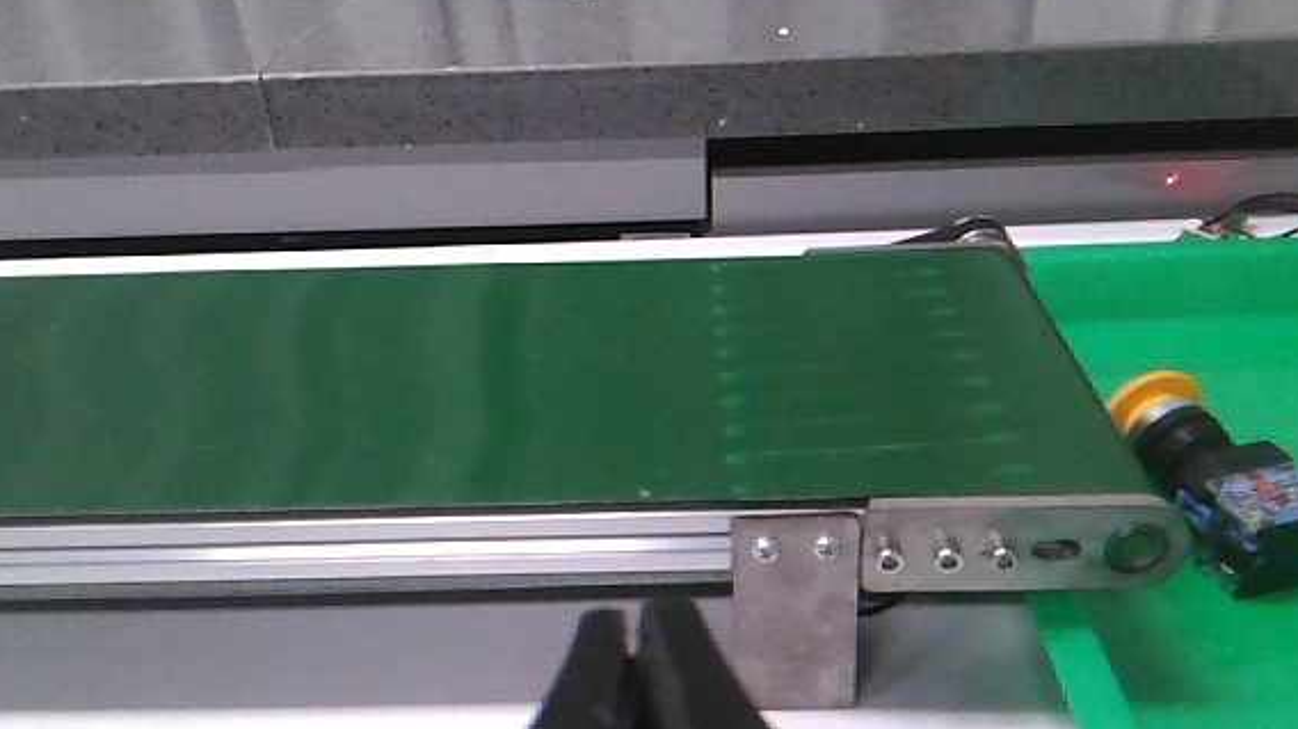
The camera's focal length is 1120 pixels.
Compared to 7.9 centimeters, is the metal bracket wider?
Answer: no
How distant is the metal bracket at (796, 563) from the green tray at (1216, 705)?
Answer: Best guess: 12.5 centimeters.
